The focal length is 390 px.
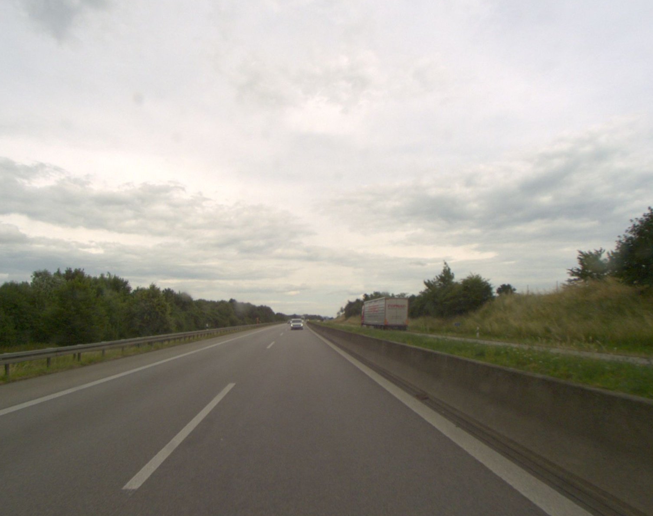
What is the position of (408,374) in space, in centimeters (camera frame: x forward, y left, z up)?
(887, -183, -267)

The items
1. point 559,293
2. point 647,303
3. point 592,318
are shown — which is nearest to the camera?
point 647,303

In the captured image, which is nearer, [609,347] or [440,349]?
[440,349]

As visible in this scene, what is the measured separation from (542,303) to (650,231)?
1302cm

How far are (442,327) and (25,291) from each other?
2177 inches

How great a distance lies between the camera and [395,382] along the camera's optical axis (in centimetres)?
930

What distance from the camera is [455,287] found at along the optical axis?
55174 millimetres

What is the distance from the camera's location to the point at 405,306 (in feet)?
137

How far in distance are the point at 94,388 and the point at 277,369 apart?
5.40 m

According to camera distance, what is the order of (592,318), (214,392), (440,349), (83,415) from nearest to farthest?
(83,415) < (214,392) < (440,349) < (592,318)

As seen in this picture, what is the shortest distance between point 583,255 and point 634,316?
55.1ft

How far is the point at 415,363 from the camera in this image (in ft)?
28.3

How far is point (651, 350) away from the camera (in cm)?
2229

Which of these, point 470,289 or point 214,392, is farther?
point 470,289

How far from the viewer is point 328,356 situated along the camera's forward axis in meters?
16.6

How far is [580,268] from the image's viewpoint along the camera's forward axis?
43.2m

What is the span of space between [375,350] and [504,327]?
31.3 metres

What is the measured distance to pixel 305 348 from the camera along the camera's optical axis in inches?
815

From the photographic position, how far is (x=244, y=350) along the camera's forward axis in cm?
2006

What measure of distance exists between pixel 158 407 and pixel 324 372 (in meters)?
5.63

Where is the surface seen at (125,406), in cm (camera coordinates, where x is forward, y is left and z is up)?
(724, 407, -297)

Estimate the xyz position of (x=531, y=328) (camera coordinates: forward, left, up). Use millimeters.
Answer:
(34178, -16895, -6077)

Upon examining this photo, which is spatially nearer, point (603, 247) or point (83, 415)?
point (83, 415)
